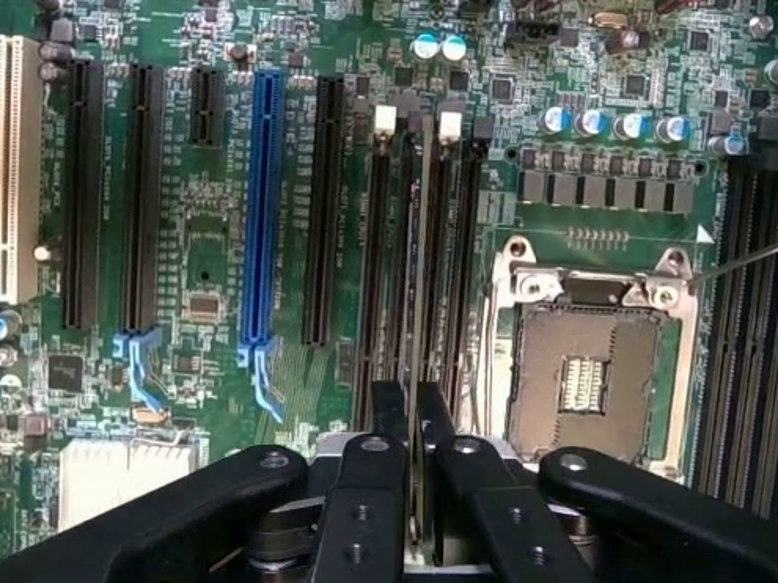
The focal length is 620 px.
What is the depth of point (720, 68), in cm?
21.1
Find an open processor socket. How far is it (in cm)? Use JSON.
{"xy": [588, 368], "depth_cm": 21.8}
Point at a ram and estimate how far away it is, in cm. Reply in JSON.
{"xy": [411, 289], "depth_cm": 21.3}
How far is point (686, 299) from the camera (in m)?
0.22
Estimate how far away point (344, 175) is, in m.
0.21
